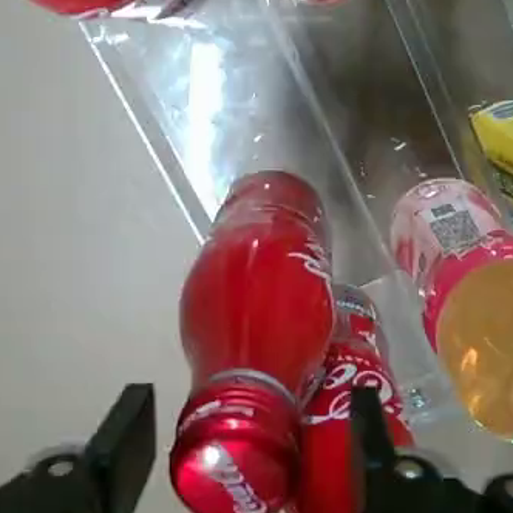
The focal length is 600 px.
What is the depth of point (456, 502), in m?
0.104
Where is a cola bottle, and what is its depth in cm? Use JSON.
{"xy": [257, 309], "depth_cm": 16.7}
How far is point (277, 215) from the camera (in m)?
0.217
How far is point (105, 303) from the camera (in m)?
0.480
